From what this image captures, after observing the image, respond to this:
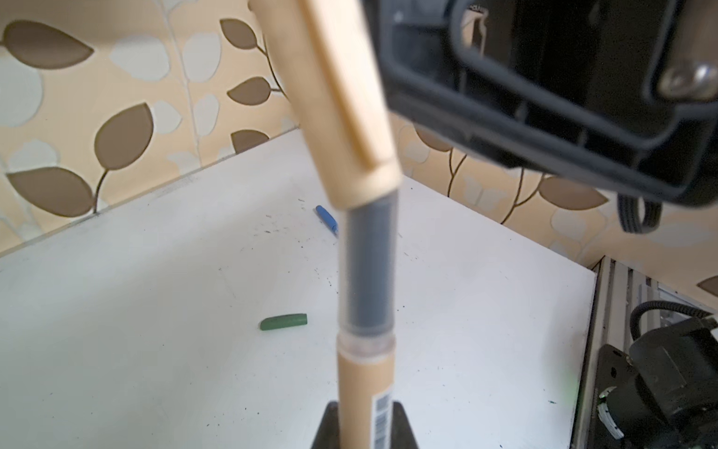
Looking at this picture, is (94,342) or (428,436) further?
(94,342)

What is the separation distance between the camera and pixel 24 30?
0.394 m

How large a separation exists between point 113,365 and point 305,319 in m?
0.213

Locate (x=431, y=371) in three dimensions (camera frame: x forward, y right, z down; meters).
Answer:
(0.378, 0.091, 0.172)

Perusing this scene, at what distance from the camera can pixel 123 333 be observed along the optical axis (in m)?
0.371

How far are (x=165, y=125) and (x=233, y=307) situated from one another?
1.161 feet

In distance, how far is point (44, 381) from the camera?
0.324m

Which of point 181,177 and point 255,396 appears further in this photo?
point 181,177

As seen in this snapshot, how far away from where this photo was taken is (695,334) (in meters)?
0.280

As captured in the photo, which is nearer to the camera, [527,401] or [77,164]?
[527,401]

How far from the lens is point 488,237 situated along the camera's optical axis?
22.66 inches

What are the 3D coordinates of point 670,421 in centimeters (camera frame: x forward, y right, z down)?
(28.0, 29.7, 17.6)

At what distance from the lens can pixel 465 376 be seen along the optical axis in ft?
1.238

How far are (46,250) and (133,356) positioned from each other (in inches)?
9.09

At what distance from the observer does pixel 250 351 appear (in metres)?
0.370

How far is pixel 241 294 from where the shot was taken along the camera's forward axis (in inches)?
16.87

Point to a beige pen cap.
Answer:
[335, 84]

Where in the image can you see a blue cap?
(328, 219)

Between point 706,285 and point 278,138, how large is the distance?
86.0cm
